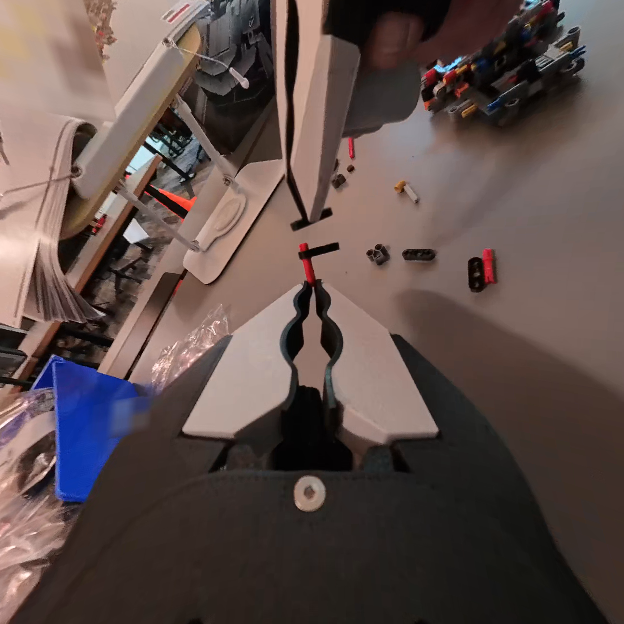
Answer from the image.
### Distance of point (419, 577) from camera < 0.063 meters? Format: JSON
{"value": true}

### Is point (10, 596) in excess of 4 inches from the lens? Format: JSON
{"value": true}

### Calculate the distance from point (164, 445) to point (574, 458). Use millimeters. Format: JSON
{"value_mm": 157}

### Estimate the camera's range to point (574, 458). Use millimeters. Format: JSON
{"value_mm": 111}

